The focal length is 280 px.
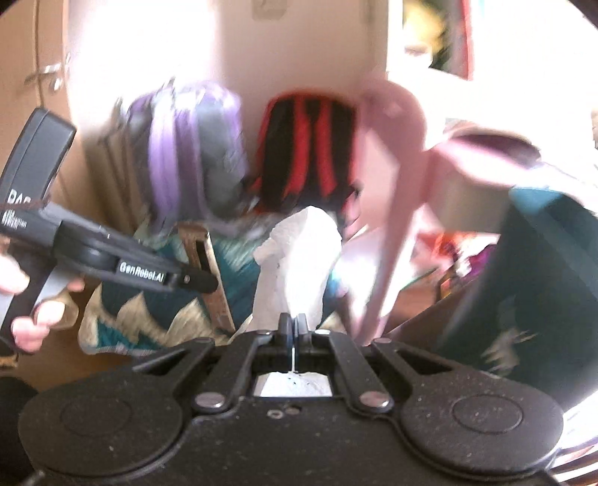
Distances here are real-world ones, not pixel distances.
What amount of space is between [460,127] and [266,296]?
1.080 ft

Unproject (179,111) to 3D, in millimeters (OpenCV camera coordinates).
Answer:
(-270, -340, 557)

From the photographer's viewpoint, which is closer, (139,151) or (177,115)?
(177,115)

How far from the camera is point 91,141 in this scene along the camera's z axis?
2.507ft

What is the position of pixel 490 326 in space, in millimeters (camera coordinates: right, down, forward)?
(201, 73, 226)

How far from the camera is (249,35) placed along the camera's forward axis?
594 mm

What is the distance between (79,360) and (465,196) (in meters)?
1.262

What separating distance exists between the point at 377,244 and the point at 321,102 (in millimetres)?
468

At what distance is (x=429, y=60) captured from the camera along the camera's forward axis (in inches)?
17.84

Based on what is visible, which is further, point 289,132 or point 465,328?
point 289,132

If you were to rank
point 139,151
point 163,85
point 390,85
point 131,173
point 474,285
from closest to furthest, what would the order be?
point 474,285 < point 390,85 < point 163,85 < point 139,151 < point 131,173

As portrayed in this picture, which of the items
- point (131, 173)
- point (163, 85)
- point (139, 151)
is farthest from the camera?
point (131, 173)

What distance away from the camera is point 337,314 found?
0.557 m

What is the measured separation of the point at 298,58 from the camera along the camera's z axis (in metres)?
0.631

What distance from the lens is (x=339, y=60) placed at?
24.59 inches

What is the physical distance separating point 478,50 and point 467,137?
1.187ft

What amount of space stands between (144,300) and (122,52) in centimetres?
79.4

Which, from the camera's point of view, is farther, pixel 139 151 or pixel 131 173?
pixel 131 173

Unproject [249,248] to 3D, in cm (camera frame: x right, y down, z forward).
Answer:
(-11.2, -1.7, 71.4)

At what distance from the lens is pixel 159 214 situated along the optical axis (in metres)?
0.675

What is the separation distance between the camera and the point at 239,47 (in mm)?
616

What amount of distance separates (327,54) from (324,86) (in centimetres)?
9.9

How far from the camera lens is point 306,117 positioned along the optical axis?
0.683 m
